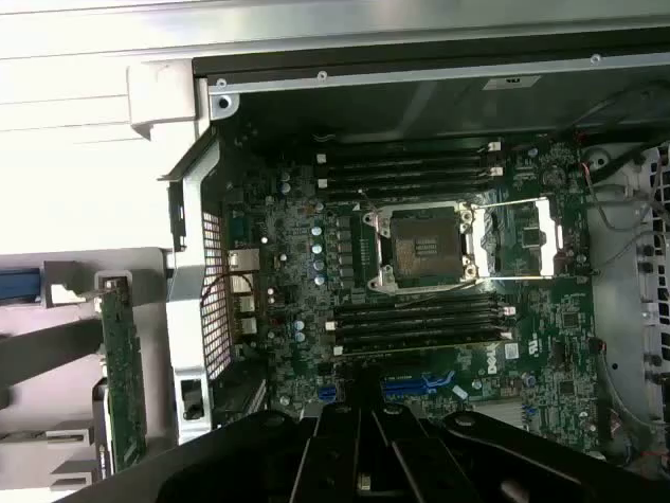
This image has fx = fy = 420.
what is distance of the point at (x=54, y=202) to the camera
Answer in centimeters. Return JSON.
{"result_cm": 37.1}
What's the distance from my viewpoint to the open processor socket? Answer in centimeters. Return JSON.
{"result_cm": 35.4}
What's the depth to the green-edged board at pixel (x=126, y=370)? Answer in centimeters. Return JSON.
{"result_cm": 31.7}
